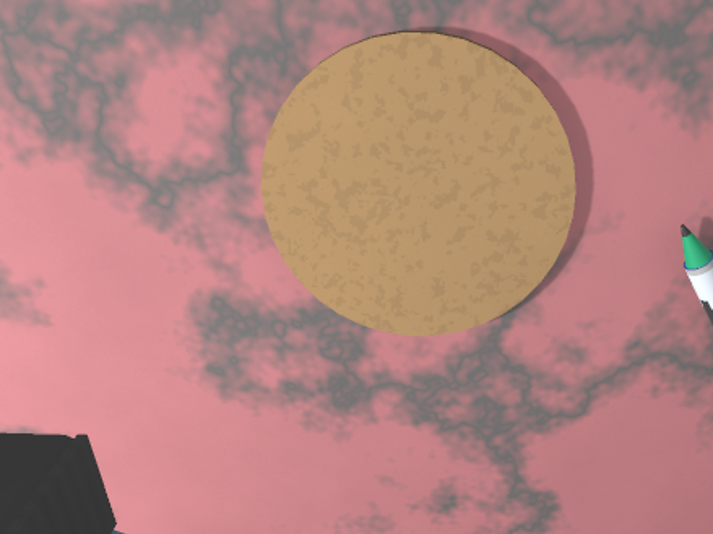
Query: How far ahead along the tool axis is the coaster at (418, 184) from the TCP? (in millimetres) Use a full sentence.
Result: The forward offset of the coaster at (418, 184) from the gripper's fingertips along the tool axis is 155 millimetres.
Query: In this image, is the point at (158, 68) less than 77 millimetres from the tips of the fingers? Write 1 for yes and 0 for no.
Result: 0
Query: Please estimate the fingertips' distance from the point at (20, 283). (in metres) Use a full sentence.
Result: The point at (20, 283) lies roughly 0.221 metres from the fingertips.
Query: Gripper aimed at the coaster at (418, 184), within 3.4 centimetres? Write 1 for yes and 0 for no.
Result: 1
